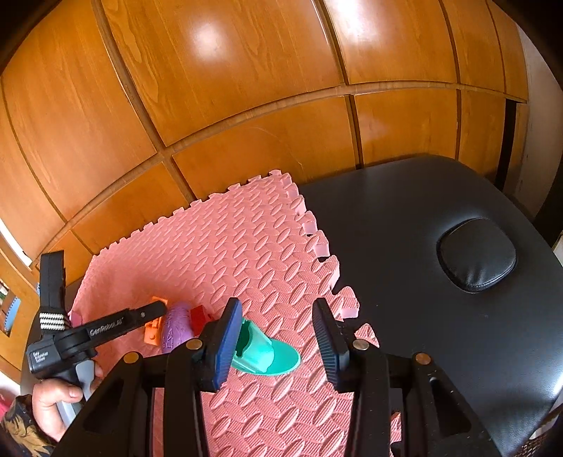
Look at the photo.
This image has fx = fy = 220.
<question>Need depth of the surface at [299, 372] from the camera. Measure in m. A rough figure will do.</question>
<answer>0.17 metres</answer>
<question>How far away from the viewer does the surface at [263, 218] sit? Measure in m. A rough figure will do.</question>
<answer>0.33 metres</answer>
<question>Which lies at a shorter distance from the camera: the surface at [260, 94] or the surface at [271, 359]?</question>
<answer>the surface at [271, 359]</answer>
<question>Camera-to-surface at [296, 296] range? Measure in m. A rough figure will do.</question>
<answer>0.23 metres</answer>
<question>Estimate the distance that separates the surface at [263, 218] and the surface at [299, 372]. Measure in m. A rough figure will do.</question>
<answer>0.23 metres</answer>
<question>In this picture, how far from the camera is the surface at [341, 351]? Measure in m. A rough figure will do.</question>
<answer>0.07 metres</answer>
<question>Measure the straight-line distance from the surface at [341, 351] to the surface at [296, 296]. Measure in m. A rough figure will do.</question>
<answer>0.15 metres</answer>
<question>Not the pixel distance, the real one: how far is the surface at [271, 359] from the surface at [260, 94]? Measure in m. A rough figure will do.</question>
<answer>0.41 metres</answer>
